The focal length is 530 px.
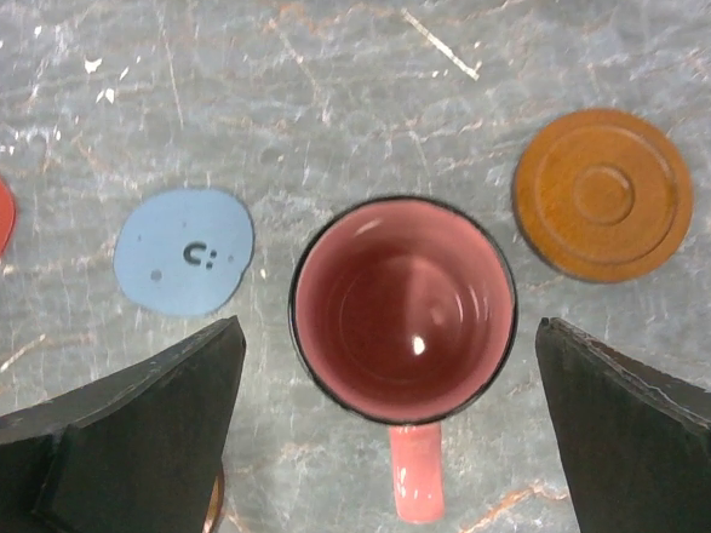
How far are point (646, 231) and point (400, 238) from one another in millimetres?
187

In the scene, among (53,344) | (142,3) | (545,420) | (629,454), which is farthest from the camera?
(142,3)

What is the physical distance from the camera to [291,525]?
307 mm

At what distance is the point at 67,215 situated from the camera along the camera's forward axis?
0.346 m

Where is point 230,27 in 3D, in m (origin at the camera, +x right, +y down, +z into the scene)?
(-0.083, -0.160, 0.356)

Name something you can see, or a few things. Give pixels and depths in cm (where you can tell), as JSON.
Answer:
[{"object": "bare brown coaster", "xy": [603, 195], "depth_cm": 31.1}, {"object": "pink cup", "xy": [403, 307]}]

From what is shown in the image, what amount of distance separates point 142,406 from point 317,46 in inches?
12.10

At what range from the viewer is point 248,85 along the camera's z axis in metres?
0.349

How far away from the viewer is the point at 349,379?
20.3 centimetres

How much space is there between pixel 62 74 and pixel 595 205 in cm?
35.6

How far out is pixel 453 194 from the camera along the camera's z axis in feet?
1.075

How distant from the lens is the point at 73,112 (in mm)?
356

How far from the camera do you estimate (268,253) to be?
332 millimetres

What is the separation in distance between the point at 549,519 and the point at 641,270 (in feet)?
0.512

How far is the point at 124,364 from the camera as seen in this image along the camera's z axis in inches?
12.97

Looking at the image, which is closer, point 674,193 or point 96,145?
point 674,193

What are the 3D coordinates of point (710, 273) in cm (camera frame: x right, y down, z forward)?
(22.0, 0.4, 30.8)

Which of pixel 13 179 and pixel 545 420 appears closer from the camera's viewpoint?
pixel 545 420
